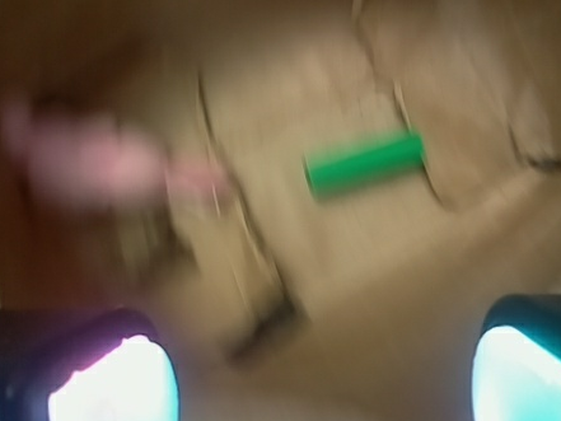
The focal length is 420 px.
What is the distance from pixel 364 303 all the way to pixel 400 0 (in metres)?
0.181

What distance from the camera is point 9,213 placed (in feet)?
0.684

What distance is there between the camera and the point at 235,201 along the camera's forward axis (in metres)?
0.242

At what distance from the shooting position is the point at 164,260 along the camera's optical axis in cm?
24.0

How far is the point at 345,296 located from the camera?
23.4 cm

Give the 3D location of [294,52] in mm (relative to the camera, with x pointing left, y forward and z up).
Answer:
(-8, 246, 94)

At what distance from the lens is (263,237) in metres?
0.240

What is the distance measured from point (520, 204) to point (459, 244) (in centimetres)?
4.4

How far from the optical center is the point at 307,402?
0.758ft

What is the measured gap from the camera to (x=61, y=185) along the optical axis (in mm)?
207

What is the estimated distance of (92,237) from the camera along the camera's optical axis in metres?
0.239

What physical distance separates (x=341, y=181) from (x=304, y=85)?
61mm

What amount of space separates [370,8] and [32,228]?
0.744ft

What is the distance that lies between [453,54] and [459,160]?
0.215 ft

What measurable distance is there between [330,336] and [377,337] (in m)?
0.026

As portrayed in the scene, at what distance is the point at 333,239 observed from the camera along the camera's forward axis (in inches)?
9.37

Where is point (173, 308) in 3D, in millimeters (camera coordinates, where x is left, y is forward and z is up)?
(60, 240, -55)

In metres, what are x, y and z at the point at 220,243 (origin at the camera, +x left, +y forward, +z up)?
(0.034, 0.240, -0.019)
